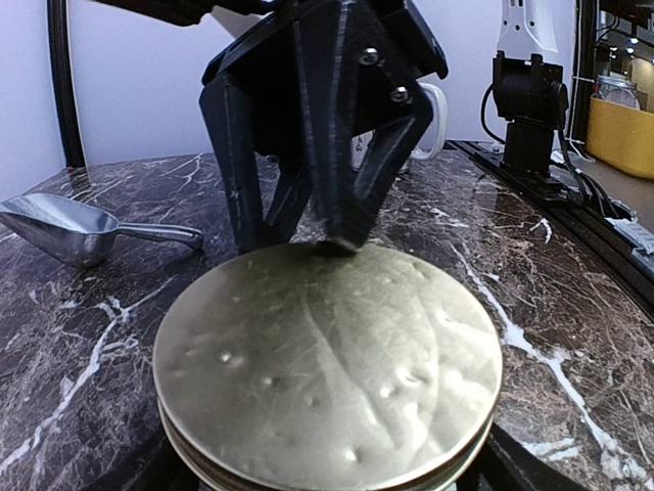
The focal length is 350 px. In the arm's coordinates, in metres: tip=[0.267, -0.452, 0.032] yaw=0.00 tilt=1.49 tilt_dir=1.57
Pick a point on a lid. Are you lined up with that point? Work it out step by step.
Lid: pixel (312, 370)
Where the gripper would land if it went straight down: (326, 433)
Error right in the picture ≈ -0.002 m
Error up in the picture ≈ -0.008 m (as if seen from straight overhead; perspective puts the point's pixel above the landing spot)
Picture right, in the arm's axes = (cos(yaw), sin(yaw)) = (cos(0.00), sin(0.00)) = (1.000, 0.000)
Picture up, in the arm's axes = (-sin(yaw), cos(yaw)) = (0.000, 1.000)
Move = error right · picture right + error up · picture up = -0.002 · (1.000, 0.000) + (-0.008) · (0.000, 1.000) = (-0.002, -0.008) m
New position = tip + move = (0.267, -0.452) + (-0.002, -0.008) = (0.265, -0.460) m
Distance to move = √((-0.002)² + (-0.008)²) = 0.008 m
Lined up (within 0.02 m)? 0.008 < 0.02, so yes
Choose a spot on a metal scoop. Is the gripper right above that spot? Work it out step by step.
Metal scoop: pixel (72, 230)
Where the gripper would land if it went straight down: (326, 433)
Error right in the picture ≈ -0.166 m
Error up in the picture ≈ 0.120 m
Picture right, in the arm's axes = (cos(yaw), sin(yaw)) = (cos(0.00), sin(0.00)) = (1.000, 0.000)
Picture up, in the arm's axes = (-sin(yaw), cos(yaw)) = (0.000, 1.000)
Move = error right · picture right + error up · picture up = -0.166 · (1.000, 0.000) + 0.120 · (0.000, 1.000) = (-0.166, 0.120) m
New position = tip + move = (0.267, -0.452) + (-0.166, 0.120) = (0.101, -0.332) m
Distance to move = √((-0.166)² + 0.120²) = 0.205 m
Lined up (within 0.02 m)? 0.205 ≥ 0.02, so no
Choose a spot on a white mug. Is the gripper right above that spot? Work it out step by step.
White mug: pixel (441, 128)
Where the gripper would land if it went straight down: (326, 433)
Error right in the picture ≈ 0.129 m
Error up in the picture ≈ 0.307 m
Picture right, in the arm's axes = (cos(yaw), sin(yaw)) = (cos(0.00), sin(0.00)) = (1.000, 0.000)
Picture up, in the arm's axes = (-sin(yaw), cos(yaw)) = (0.000, 1.000)
Move = error right · picture right + error up · picture up = 0.129 · (1.000, 0.000) + 0.307 · (0.000, 1.000) = (0.129, 0.307) m
New position = tip + move = (0.267, -0.452) + (0.129, 0.307) = (0.396, -0.145) m
Distance to move = √(0.129² + 0.307²) = 0.333 m
Lined up (within 0.02 m)? 0.333 ≥ 0.02, so no
